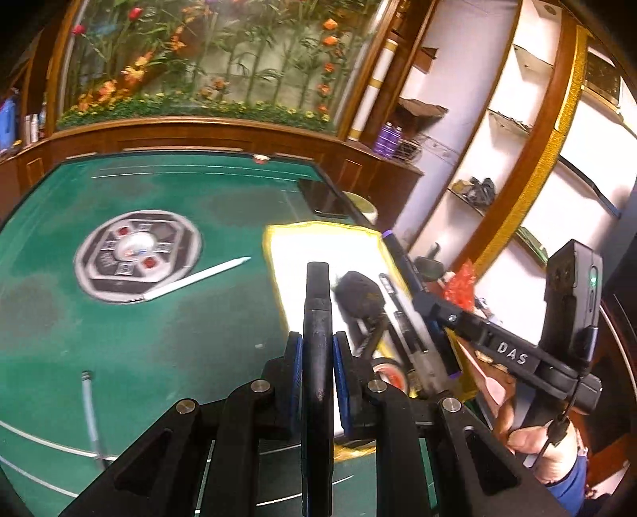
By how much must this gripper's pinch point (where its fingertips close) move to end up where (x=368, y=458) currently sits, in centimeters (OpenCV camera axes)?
(5.0, 13.6, 4.6)

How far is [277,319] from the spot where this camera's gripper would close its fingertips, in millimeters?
143

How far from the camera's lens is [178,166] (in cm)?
47.5

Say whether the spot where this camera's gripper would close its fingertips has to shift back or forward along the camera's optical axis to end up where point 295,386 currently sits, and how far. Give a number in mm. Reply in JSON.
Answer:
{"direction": "back", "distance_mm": 48}

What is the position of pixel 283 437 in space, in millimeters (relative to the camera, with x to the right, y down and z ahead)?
(-10, 53, 67)

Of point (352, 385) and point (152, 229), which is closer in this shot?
point (352, 385)

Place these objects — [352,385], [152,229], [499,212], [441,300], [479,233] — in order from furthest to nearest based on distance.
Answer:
[479,233]
[499,212]
[152,229]
[441,300]
[352,385]

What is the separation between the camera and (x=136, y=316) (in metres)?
0.206

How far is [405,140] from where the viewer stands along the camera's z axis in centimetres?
134.7

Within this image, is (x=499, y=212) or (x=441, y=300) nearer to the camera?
(x=441, y=300)

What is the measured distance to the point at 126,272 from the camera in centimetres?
23.6

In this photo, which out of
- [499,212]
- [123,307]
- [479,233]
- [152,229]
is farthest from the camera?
[479,233]

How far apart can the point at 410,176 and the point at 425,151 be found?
0.244 m

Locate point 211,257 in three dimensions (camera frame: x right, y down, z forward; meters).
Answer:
(-0.136, -0.024, 0.304)

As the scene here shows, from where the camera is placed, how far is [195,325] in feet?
0.745

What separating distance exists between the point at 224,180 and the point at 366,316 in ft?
1.346

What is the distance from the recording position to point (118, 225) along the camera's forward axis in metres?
0.284

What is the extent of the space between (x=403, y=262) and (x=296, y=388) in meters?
0.160

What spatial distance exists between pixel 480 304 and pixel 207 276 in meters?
1.257

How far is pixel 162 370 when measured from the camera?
180mm

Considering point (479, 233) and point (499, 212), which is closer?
point (499, 212)

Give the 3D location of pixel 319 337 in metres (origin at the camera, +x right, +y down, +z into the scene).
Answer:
(0.003, 0.030, 0.114)

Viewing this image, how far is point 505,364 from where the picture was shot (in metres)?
0.104

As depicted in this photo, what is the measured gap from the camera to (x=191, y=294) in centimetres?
25.3

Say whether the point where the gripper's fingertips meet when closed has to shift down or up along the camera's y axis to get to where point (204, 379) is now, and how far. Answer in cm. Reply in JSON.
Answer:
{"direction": "down", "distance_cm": 6.0}

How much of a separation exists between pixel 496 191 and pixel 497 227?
210mm

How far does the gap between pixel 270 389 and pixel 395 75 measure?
5.719 feet
